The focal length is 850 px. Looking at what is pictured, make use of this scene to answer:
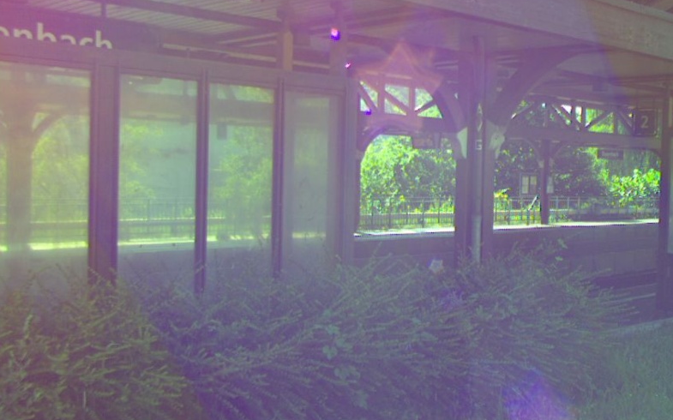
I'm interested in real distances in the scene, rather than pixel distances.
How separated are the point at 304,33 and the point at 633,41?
3046mm

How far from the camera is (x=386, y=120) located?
983 inches

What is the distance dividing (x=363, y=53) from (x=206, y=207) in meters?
4.58

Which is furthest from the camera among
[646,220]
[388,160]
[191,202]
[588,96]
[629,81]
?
[388,160]

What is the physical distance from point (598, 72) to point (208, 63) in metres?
6.73

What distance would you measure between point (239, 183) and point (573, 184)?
118 ft

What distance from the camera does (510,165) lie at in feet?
132

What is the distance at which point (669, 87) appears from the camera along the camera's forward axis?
12.5 metres

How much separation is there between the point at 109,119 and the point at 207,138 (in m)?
0.65

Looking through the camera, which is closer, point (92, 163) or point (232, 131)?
point (92, 163)

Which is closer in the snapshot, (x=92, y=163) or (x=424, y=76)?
(x=92, y=163)

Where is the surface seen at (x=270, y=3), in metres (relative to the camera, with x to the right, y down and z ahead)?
(-0.49, -1.53, 6.54)

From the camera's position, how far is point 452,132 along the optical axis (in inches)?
358

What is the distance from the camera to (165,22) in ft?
25.4

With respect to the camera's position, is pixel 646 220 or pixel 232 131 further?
pixel 646 220

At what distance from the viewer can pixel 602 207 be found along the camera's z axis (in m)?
36.3

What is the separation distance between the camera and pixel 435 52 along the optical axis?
30.2 ft

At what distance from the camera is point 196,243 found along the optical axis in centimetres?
539

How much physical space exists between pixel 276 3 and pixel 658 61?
4.87 metres

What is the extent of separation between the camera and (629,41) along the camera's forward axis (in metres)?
7.65

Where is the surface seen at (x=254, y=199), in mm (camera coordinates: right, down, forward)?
(-532, -73, 5675)

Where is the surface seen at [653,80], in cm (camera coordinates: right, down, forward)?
(426, -168, 1108)

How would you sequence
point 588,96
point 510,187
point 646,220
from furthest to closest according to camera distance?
1. point 510,187
2. point 646,220
3. point 588,96
